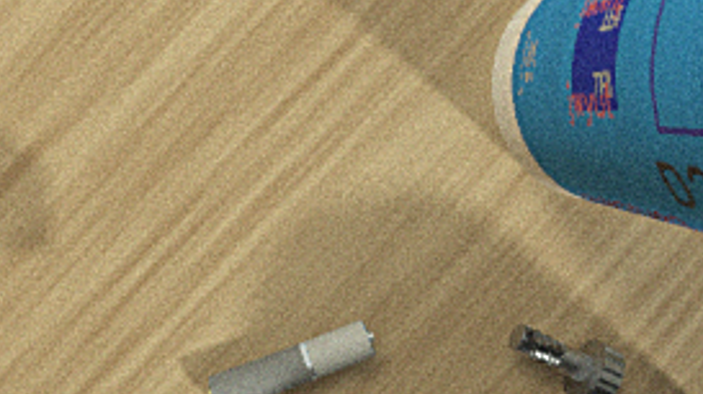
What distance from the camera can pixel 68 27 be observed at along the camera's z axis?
182 millimetres

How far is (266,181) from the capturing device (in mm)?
195

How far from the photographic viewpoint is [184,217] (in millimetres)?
193

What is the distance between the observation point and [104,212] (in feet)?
0.620

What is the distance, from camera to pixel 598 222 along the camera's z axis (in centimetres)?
21.2

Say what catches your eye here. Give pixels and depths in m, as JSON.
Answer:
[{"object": "bolt", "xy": [583, 369], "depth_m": 0.202}, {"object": "battery", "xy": [292, 366], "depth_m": 0.191}]

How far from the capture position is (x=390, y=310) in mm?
204
